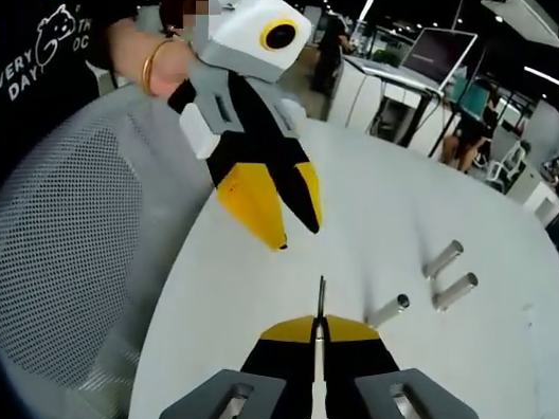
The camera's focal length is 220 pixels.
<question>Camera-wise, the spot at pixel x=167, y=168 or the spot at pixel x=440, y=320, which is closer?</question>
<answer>spot at pixel x=440, y=320</answer>
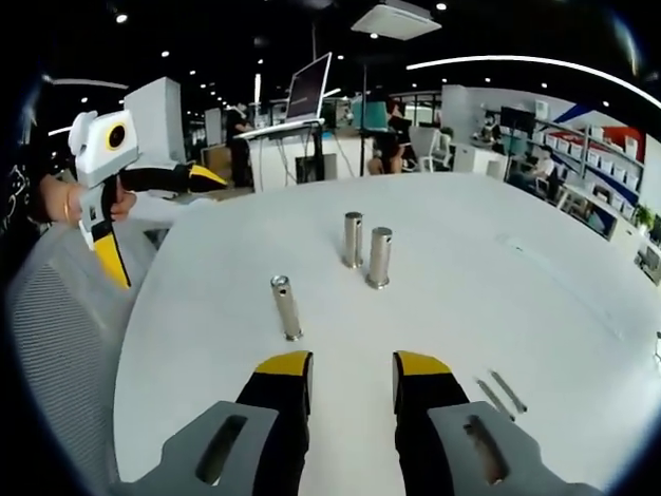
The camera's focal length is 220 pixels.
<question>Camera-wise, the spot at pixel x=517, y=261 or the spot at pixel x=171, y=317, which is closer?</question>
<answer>spot at pixel x=171, y=317</answer>
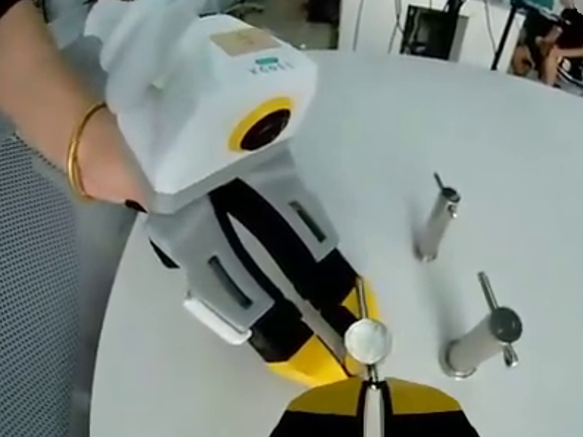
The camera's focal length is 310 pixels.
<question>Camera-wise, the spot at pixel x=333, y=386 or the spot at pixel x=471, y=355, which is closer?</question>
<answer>spot at pixel x=333, y=386</answer>
